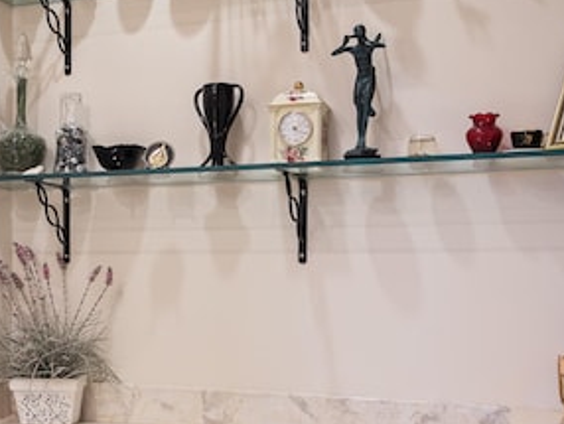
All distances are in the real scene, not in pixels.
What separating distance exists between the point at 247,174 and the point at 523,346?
0.82m

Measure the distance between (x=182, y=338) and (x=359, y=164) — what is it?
27.7 inches

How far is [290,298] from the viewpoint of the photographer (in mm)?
2434

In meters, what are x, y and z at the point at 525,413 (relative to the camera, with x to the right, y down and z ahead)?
(0.55, 0.46, 2.14)

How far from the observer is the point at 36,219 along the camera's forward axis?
8.71 feet

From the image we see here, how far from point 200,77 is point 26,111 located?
549 millimetres

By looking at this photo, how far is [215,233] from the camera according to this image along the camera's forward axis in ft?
8.23

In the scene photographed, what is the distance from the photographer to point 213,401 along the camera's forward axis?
8.04 feet

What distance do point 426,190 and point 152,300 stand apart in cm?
81

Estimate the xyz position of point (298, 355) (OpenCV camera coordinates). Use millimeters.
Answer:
(43, 385, 2417)

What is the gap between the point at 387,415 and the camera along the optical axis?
7.64 feet

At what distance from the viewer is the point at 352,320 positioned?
7.83 ft

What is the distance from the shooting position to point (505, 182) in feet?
7.59

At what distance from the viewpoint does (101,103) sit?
2622mm

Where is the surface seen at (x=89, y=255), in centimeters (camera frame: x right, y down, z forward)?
(-56, 13, 260)

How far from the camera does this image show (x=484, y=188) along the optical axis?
232 centimetres

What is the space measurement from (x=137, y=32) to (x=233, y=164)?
1.72ft

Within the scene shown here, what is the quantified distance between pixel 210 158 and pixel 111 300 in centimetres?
52
